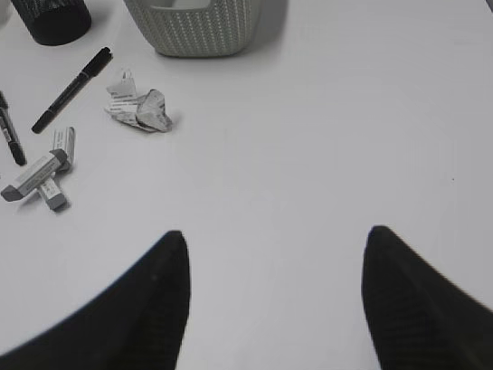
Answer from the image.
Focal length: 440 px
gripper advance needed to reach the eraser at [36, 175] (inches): 11
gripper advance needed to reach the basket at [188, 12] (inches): 16
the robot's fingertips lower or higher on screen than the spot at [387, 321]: higher
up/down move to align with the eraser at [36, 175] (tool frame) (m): down: 0.10
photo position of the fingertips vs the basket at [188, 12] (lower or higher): lower
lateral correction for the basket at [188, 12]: left
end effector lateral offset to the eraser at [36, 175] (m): left: 0.22
